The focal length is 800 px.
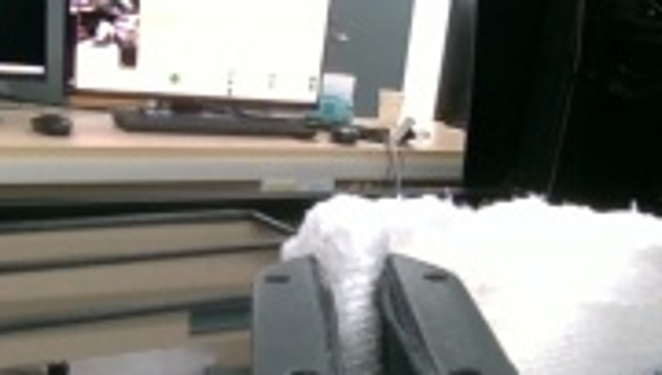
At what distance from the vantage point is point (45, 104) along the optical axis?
1747 millimetres

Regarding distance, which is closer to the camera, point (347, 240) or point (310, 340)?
point (310, 340)

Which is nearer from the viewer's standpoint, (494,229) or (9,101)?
(494,229)

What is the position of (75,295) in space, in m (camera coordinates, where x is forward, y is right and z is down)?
(1.463, -0.484, 0.205)

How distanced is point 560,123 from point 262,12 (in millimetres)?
736

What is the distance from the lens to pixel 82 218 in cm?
107.1

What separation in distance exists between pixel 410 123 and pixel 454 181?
16.6cm

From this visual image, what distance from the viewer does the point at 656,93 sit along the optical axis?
1541mm

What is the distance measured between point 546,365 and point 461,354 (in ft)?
0.15

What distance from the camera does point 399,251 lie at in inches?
5.04

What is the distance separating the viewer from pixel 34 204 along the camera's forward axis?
1.04m

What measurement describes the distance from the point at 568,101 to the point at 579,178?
0.16 metres

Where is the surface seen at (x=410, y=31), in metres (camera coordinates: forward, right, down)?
(5.554, 0.511, -1.025)

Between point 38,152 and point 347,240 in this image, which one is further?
point 38,152

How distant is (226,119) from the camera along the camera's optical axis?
1818 millimetres

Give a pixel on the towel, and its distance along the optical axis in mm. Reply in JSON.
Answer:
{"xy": [627, 336], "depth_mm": 132}

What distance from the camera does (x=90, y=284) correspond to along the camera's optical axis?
4.851 ft

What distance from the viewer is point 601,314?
5.15 inches
